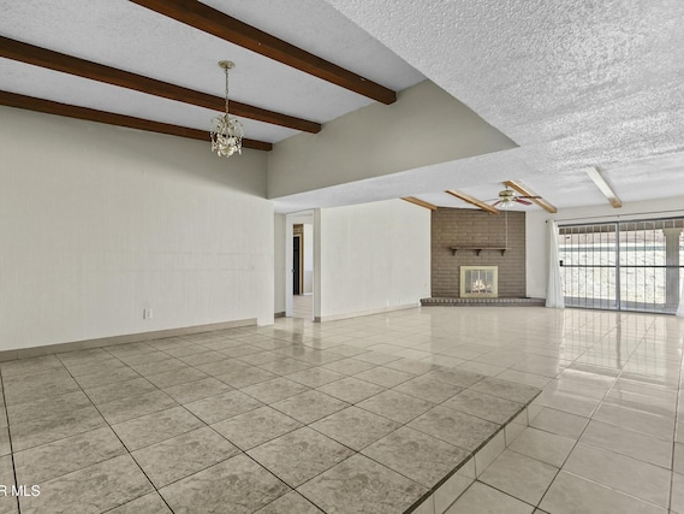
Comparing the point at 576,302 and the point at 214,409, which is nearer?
the point at 214,409

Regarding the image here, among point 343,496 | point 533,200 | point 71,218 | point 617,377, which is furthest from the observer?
point 533,200

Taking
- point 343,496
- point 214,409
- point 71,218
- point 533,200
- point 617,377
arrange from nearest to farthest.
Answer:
point 343,496 → point 214,409 → point 617,377 → point 71,218 → point 533,200

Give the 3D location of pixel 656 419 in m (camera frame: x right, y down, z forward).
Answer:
(2.31, 1.19, 2.66)

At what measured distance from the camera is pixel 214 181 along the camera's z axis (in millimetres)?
5563

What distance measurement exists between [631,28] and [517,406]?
7.81 ft

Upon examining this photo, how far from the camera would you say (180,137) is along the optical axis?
5.25m

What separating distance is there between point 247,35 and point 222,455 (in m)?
2.84

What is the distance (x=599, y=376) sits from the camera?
3633mm

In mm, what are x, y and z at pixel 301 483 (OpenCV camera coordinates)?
(-201, 1109, 1781)

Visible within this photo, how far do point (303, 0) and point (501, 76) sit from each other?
1.44 meters

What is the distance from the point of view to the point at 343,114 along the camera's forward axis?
4.68 metres

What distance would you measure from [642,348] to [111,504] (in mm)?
5991

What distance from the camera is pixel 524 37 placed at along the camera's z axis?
183 centimetres

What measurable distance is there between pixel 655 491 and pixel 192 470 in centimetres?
237

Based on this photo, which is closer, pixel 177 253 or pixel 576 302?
pixel 177 253

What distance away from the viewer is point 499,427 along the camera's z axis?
91.6 inches

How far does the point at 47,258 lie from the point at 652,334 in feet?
28.4

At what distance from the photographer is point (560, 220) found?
9.46 meters

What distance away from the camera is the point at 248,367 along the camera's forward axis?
3.68 m

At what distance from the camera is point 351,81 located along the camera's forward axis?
3.51m

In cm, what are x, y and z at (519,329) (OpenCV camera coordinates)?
(303, 123, 618)

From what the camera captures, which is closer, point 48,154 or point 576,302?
point 48,154
